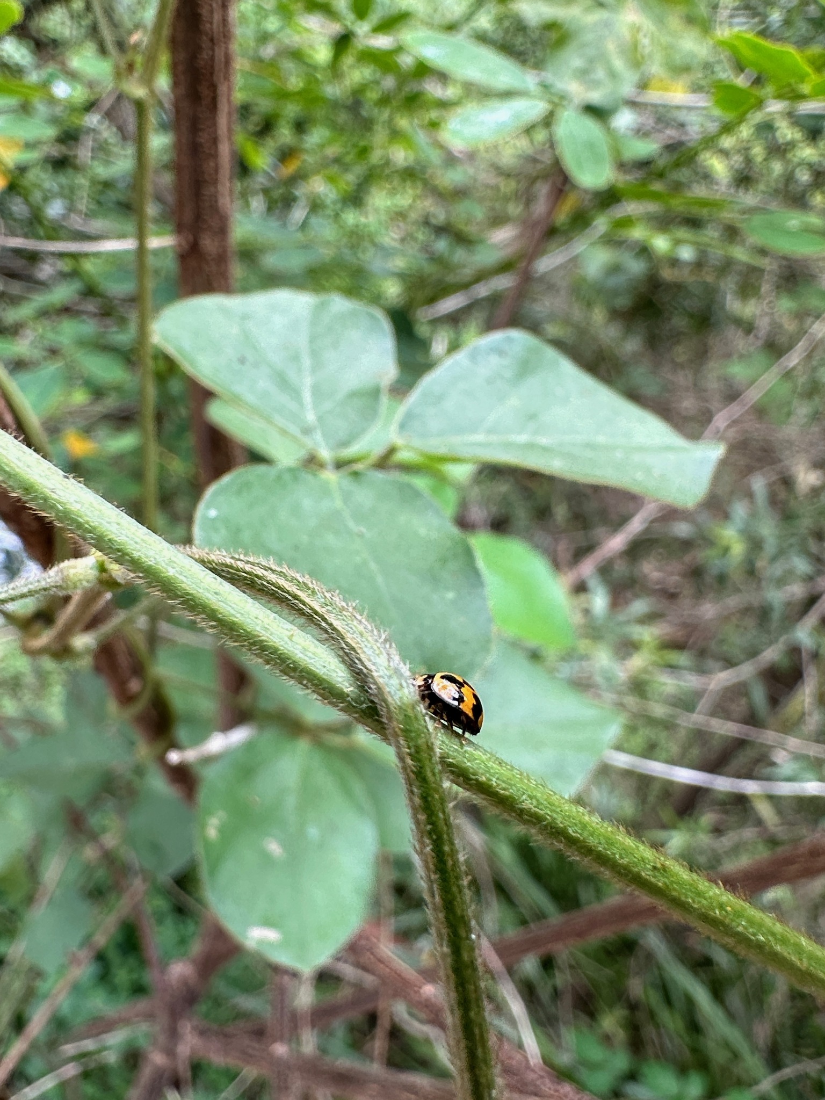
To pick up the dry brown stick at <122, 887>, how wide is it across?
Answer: Approx. 7 mm.
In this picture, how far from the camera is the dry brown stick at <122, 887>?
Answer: Approx. 298 mm.
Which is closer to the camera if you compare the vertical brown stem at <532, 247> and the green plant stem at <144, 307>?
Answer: The green plant stem.
